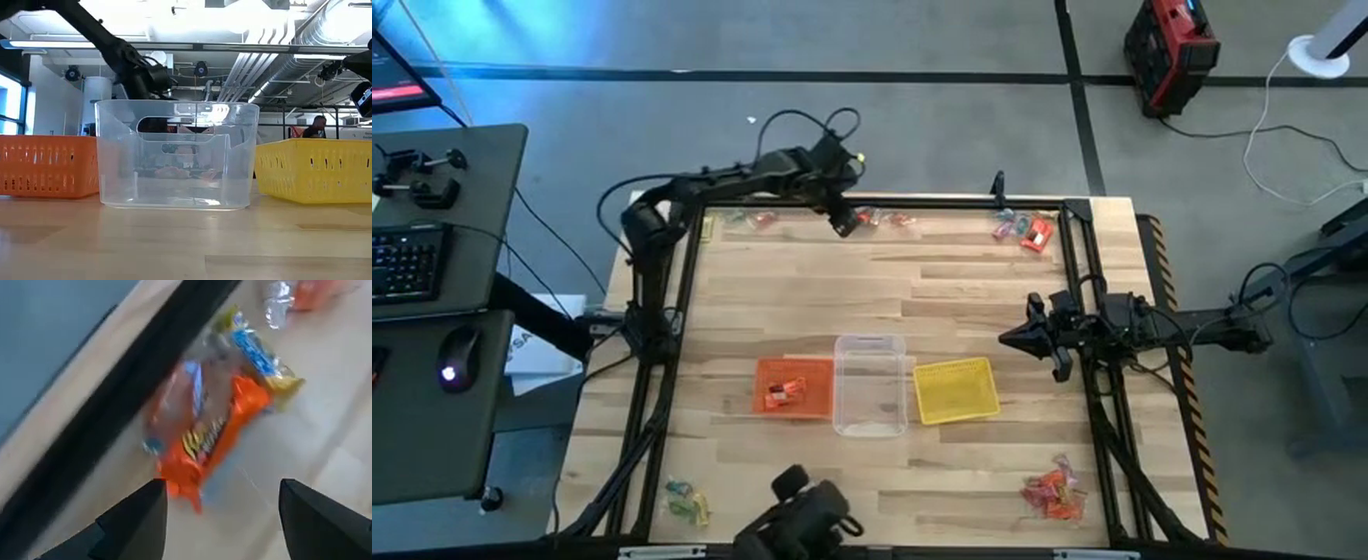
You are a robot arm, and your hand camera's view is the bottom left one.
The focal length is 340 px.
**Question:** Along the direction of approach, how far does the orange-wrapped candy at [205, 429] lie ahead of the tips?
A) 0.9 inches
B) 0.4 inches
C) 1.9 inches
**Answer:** C

